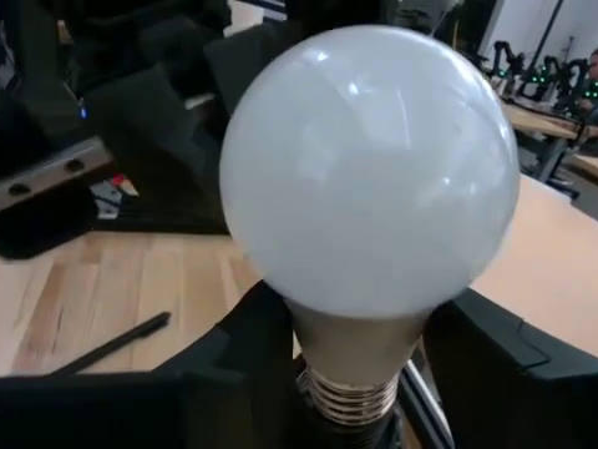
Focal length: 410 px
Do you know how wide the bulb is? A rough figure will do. About 5 cm across.
